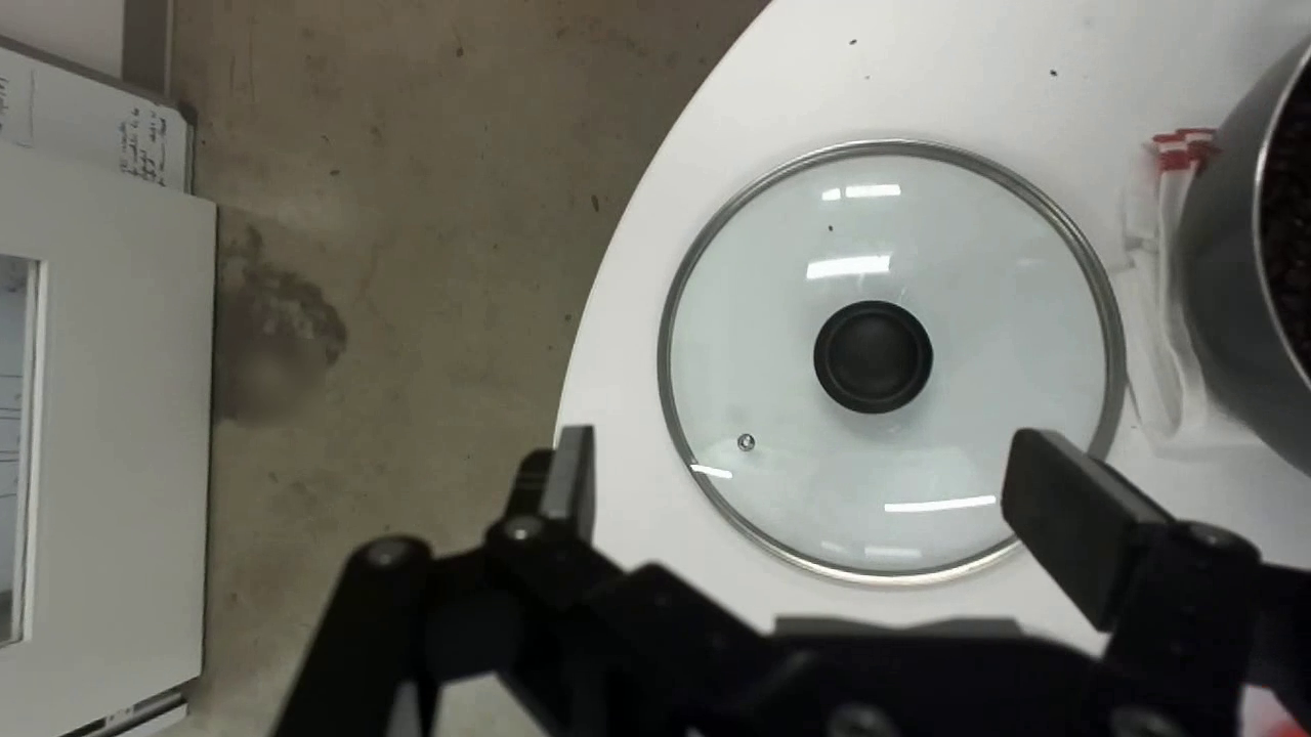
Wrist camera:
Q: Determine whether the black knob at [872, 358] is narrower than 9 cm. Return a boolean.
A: true
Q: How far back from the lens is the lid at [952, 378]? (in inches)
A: 16.5
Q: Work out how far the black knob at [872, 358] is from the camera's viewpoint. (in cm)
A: 38.3
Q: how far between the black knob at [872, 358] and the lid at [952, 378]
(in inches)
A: 2.6
